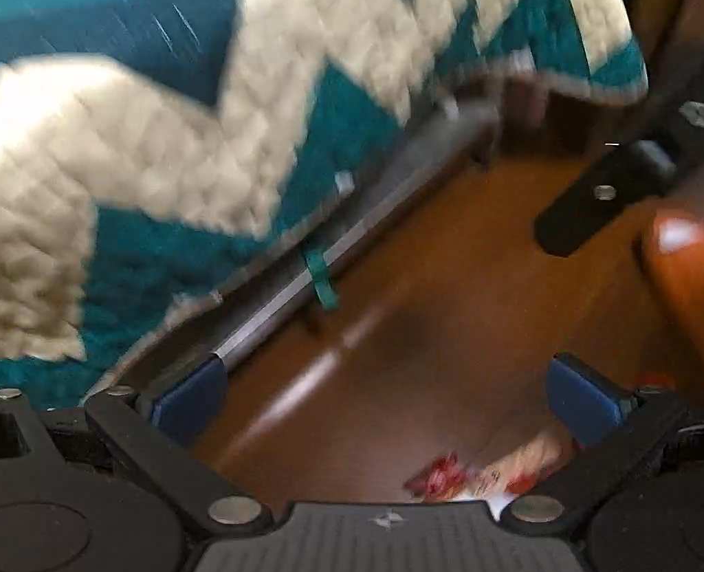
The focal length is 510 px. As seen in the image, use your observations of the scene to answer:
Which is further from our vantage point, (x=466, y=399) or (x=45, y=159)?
(x=466, y=399)

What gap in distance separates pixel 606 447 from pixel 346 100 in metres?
0.264

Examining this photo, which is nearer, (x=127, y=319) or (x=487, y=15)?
(x=127, y=319)

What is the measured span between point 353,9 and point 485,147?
0.379 meters

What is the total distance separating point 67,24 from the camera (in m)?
0.199

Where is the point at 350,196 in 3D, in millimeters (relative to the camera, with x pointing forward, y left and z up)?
(481, 2, 84)

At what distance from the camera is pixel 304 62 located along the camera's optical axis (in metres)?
0.252

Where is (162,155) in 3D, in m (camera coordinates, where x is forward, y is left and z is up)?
(0.221, 0.088, 0.058)

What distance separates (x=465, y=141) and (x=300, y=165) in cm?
29.0

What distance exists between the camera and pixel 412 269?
0.568m

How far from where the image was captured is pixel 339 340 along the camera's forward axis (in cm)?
53.1

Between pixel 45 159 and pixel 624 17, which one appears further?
pixel 624 17

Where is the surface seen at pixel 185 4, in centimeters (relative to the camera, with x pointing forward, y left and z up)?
(19.8, 7.7, 12.4)

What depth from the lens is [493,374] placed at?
1.653 feet

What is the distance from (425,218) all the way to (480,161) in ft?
0.358

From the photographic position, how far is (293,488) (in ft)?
1.505

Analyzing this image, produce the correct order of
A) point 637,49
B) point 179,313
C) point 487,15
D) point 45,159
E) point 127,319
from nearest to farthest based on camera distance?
point 45,159
point 127,319
point 179,313
point 487,15
point 637,49

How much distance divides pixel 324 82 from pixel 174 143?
0.097 m

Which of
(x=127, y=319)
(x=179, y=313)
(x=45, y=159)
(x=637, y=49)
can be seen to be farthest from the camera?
(x=637, y=49)

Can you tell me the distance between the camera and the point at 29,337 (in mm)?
229

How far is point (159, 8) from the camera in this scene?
19.7 centimetres

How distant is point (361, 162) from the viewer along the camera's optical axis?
36.3 cm

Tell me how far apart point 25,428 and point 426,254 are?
52.4cm
